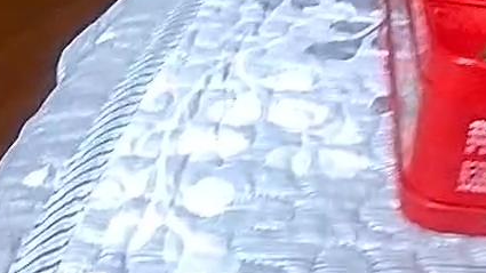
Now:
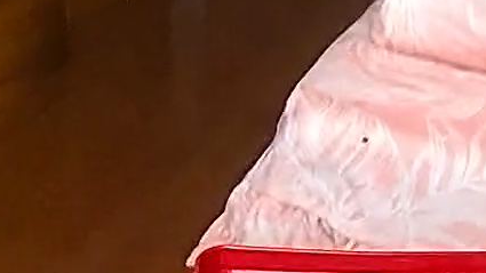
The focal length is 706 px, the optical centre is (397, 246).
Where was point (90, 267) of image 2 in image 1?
hidden
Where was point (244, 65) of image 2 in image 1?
out of view
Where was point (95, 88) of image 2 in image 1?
out of view
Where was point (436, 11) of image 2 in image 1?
out of view
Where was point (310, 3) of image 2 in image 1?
out of view
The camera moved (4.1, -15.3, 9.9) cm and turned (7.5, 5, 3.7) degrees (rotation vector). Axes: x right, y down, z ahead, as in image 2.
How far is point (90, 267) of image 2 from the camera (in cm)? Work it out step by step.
Match in image 1: hidden, so can't triangulate
Depth by eye ~ 114.5 cm
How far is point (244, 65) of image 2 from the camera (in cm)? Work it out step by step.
Match in image 1: out of view, so can't triangulate
Depth by eye ~ 201.8 cm
